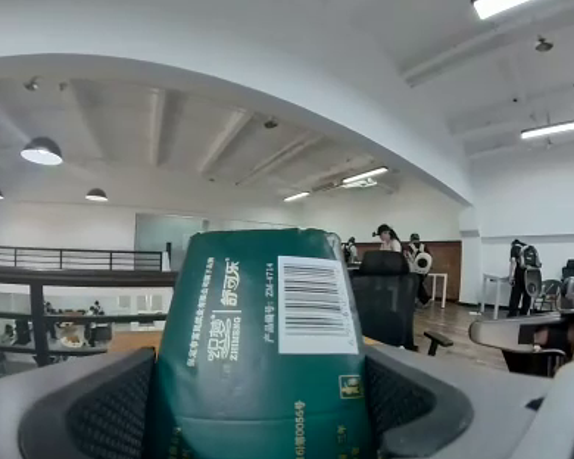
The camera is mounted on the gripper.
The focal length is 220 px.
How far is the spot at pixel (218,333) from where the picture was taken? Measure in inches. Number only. 2.9
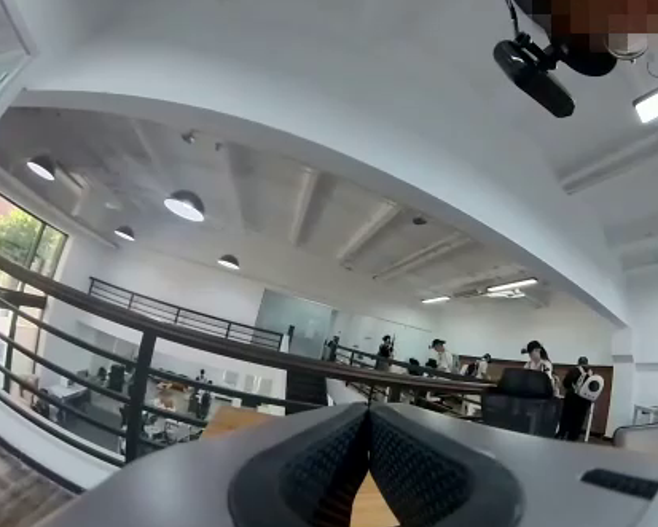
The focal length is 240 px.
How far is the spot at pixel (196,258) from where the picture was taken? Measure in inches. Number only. 227.5
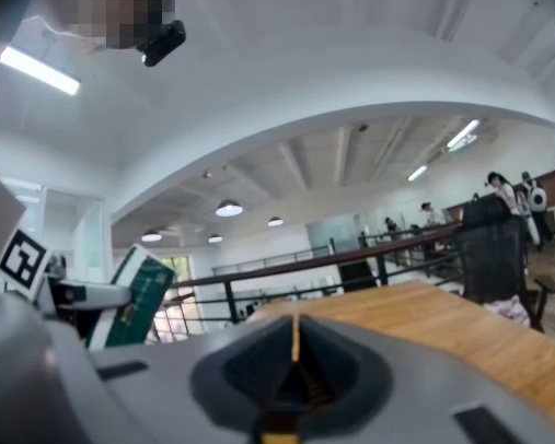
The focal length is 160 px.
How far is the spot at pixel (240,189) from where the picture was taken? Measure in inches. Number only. 231.8
